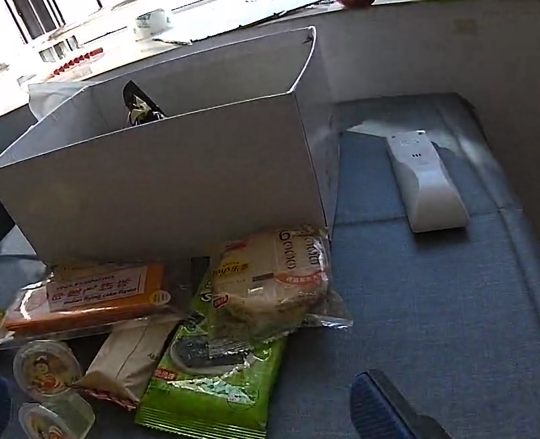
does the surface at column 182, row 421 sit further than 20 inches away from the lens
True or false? False
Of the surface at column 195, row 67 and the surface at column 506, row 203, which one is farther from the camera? surface at column 195, row 67
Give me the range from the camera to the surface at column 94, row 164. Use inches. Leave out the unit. 11.3
